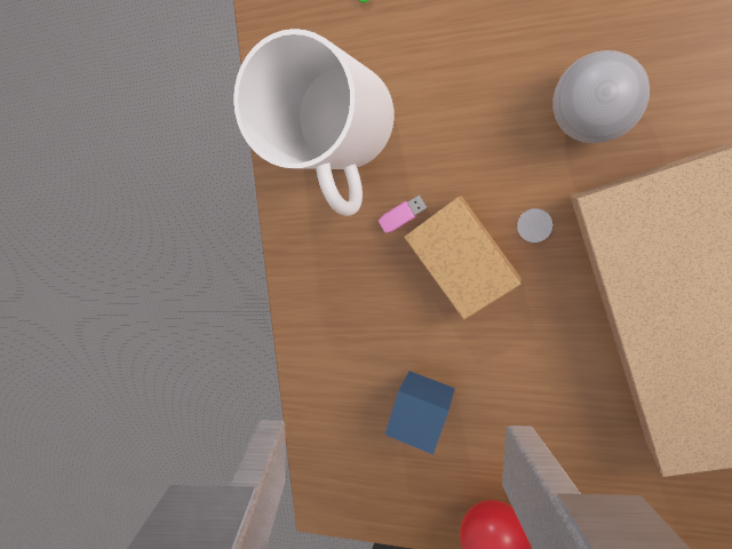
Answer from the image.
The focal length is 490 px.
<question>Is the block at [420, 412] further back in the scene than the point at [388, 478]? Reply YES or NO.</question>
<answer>NO</answer>
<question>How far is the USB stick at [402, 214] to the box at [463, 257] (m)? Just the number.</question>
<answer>0.062</answer>
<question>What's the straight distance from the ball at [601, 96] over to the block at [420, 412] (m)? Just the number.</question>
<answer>0.254</answer>
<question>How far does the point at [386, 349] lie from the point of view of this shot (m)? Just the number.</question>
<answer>0.426</answer>
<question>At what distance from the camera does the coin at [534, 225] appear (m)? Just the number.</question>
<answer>0.369</answer>
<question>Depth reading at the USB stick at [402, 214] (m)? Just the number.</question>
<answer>0.389</answer>
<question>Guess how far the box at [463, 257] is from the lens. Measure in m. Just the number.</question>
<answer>0.364</answer>
